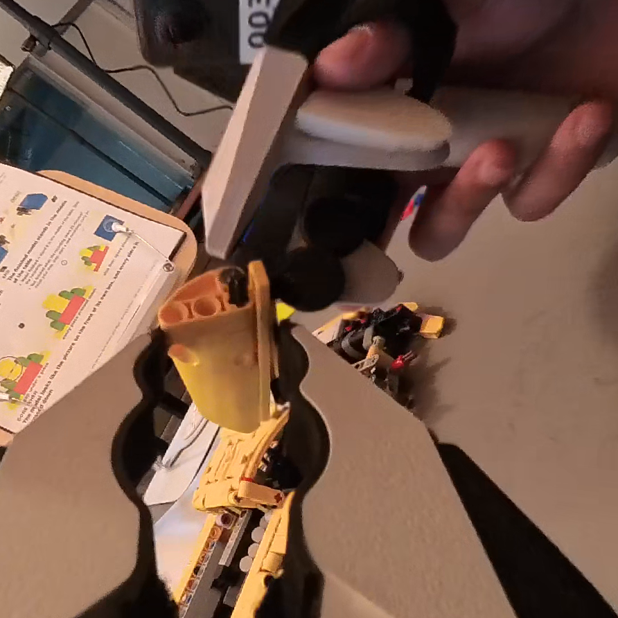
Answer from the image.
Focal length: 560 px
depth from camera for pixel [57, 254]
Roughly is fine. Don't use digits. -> Twenty-three inches
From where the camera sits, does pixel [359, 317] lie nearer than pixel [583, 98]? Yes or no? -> No
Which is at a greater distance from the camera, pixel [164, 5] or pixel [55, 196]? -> Pixel [55, 196]
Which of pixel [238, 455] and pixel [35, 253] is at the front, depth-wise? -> Pixel [238, 455]
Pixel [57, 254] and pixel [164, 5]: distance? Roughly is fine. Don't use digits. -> Seventeen inches
